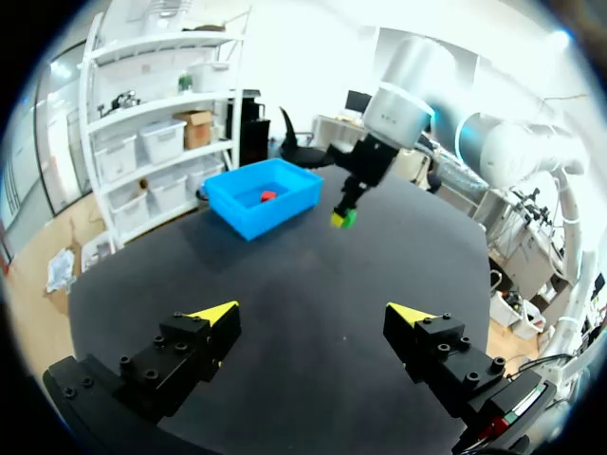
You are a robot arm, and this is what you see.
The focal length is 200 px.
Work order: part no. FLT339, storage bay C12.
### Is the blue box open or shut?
The blue box is open at the top.

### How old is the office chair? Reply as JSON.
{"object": "office chair", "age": null, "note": "can't tell from the photo"}

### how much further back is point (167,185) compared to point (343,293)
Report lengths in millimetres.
~805 millimetres

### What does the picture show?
A robot arm holds a small yellow and green object over a dark table with a blue box on it, in a bright room with white shelves, while gripper jaws show at the bottom of the view.

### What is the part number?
It's FLT339.

